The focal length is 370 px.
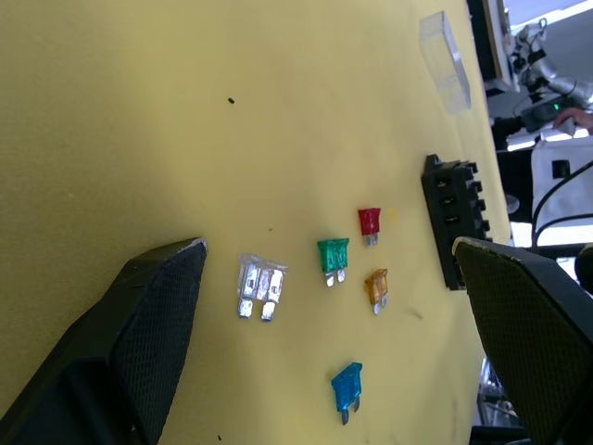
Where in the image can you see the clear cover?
(444,58)

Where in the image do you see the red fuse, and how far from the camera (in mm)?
[370,222], 180 mm

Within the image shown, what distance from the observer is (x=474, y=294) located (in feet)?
0.30

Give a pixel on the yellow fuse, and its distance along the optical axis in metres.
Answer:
[374,286], 0.175 metres

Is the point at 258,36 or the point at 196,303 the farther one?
the point at 258,36

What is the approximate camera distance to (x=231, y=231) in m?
0.11

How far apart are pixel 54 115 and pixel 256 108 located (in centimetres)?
6.5

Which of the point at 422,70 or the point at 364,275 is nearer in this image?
the point at 364,275

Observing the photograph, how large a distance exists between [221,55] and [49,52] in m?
0.05

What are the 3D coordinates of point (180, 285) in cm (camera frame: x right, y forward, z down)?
(-2.5, 7.8, 1.4)

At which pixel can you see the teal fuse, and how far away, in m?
(346, 387), 0.140 m

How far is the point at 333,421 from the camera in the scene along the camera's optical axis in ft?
0.44

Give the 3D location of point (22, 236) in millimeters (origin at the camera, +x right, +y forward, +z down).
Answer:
(-52, 69, 3)

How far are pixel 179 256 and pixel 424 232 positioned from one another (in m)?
0.22

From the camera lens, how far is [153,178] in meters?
0.09

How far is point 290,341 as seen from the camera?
12.3cm

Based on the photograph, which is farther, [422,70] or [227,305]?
[422,70]

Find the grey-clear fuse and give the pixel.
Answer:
(259, 285)

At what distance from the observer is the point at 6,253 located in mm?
66

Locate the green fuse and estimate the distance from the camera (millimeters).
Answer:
(333, 256), 148 millimeters

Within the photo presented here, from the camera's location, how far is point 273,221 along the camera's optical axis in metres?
0.13

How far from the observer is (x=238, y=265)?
0.359 ft
